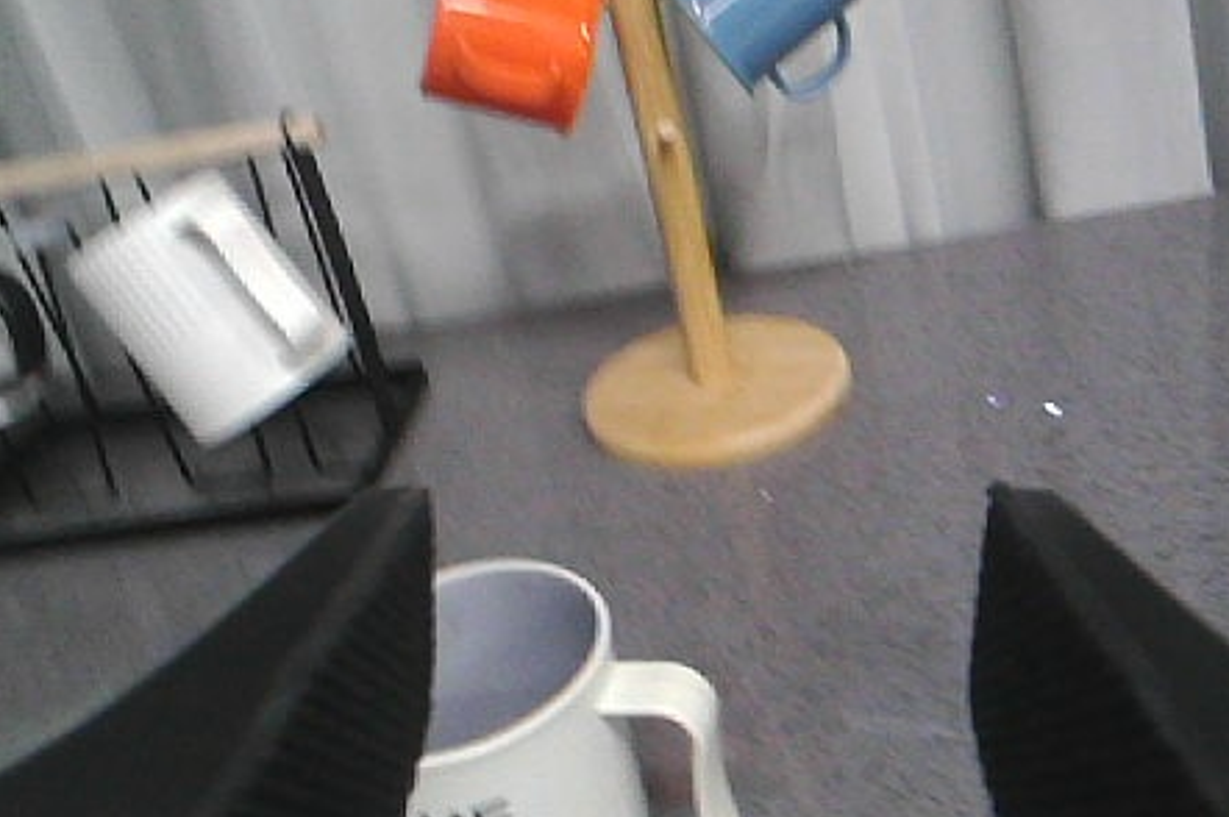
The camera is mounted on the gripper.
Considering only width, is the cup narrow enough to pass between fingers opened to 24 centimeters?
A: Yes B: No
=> A: Yes
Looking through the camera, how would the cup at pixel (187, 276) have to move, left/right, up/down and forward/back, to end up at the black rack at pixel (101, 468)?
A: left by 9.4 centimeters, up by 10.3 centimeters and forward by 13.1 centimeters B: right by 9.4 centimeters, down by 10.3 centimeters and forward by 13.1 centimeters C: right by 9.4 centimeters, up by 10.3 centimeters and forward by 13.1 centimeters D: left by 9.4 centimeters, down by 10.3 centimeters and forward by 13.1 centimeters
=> D: left by 9.4 centimeters, down by 10.3 centimeters and forward by 13.1 centimeters
